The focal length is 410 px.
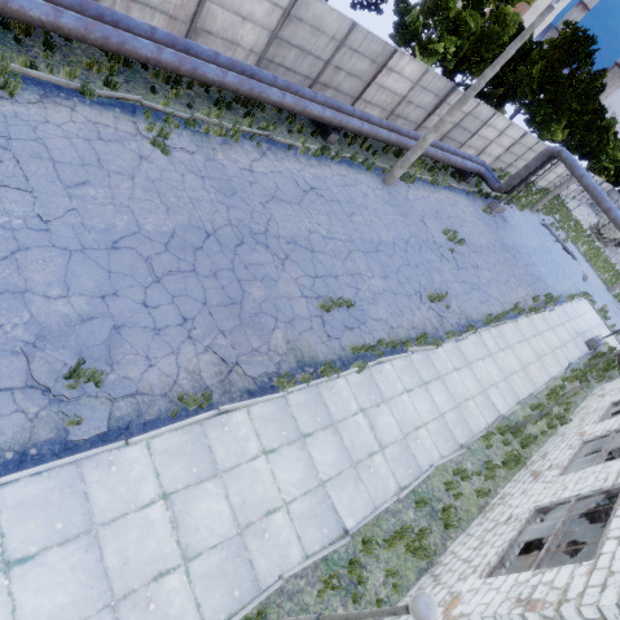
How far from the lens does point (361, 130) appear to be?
1759cm

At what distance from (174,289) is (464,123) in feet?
78.7

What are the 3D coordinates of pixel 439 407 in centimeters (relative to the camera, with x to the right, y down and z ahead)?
(391, 287, 1217)

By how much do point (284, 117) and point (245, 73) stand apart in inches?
105

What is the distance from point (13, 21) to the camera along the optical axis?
420 inches

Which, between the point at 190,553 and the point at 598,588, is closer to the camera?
the point at 598,588

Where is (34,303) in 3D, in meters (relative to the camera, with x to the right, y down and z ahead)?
(-4.66, -0.13, 7.47)

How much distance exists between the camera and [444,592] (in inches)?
296

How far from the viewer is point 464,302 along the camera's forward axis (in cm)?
1683

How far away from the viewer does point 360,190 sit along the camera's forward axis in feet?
55.3

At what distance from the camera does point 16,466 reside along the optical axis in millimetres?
6180

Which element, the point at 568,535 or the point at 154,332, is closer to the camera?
the point at 154,332

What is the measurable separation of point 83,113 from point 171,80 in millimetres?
3975

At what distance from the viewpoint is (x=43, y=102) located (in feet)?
32.6

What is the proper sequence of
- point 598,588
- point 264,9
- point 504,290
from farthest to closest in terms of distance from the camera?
point 504,290 > point 264,9 > point 598,588

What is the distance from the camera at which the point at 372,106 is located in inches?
826

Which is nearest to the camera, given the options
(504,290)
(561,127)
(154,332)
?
(154,332)

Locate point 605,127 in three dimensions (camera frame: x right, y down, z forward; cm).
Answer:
(3436, -2125, 4485)

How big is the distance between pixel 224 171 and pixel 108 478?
8.81m

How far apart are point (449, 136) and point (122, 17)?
2104 cm

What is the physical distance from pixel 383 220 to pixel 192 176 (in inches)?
318

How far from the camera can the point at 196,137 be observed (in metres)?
12.5

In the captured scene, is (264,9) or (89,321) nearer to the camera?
(89,321)
